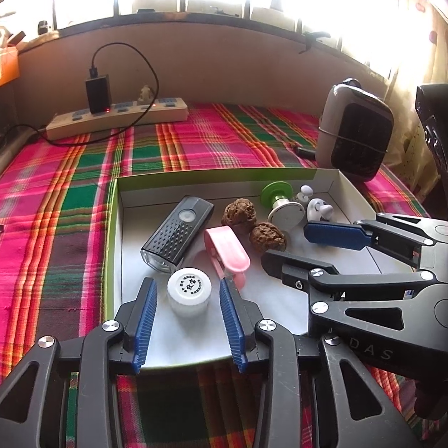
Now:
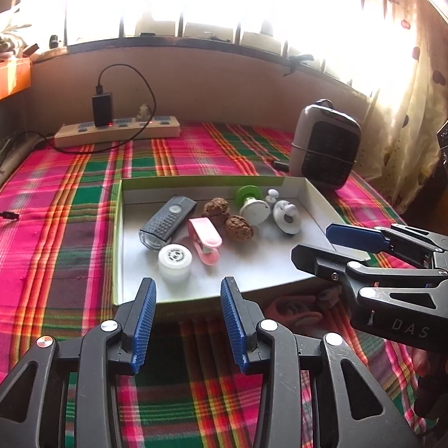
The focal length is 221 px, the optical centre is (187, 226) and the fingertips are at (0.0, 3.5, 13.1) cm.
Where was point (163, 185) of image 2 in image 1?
[171, 183]
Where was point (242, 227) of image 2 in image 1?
[273, 239]
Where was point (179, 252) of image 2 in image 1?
[194, 279]
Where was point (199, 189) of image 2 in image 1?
[215, 186]
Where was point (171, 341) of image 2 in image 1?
[187, 391]
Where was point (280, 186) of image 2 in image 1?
[311, 180]
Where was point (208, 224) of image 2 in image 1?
[230, 236]
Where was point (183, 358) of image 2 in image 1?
[201, 410]
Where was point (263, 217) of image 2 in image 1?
[295, 221]
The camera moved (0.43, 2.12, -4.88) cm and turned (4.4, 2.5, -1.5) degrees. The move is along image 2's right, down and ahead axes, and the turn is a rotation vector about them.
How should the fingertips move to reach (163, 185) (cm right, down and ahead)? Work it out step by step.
In image 1: (171, 183)
Lens distortion: small
With the camera's turn undone = (171, 183) rotated by (-4.4, -2.5, 1.5) degrees = (162, 200)
Parallax in y = 200 - 185 = 15 px
Pixels from centre = 200 - 226 = -26 px
Depth = (focal length · move down - pixels from centre · move ahead) / parallax = (221 · 2.12 - (-26) · (-4.88)) / 15 = (468.52 - 126.88) / 15 = 341.64 / 15 = 22.8 cm
Right of the camera = (x - centre x) · depth / focal length = (163 - 187) · 22.8 / 221 = -2.5 cm
Down from the camera = (y - centre y) · depth / focal length = (185 - 226) · 22.8 / 221 = -4.2 cm
From the fingertips = (right, down, depth) - fingertips = (-2.5, -4.2, 22.8) - (0.0, 3.5, 13.1) = (-2.5, -7.7, 9.7) cm
If I closed now, would that point be between the fingertips? no
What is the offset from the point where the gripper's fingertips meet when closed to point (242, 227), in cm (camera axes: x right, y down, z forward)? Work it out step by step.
In image 1: (273, 239)
Lens distortion: small
With the camera's turn undone = (273, 239) rotated by (-4.4, -2.5, 1.5) degrees = (262, 258)
Parallax in y = 258 - 227 = 31 px
Pixels from centre = 258 - 226 = 32 px
Depth = (focal length · move down - pixels from centre · move ahead) / parallax = (221 · 2.12 - 32 · (-4.88)) / 31 = (468.52 - (-156.16)) / 31 = 624.68 / 31 = 20.2 cm
Right of the camera = (x - centre x) · depth / focal length = (242 - 187) · 20.2 / 221 = 5.0 cm
Down from the camera = (y - centre y) · depth / focal length = (227 - 226) · 20.2 / 221 = 0.1 cm
From the fingertips = (right, down, depth) - fingertips = (5.0, 0.1, 20.2) - (0.0, 3.5, 13.1) = (5.0, -3.4, 7.1) cm
If I closed now, would that point be between the fingertips? no
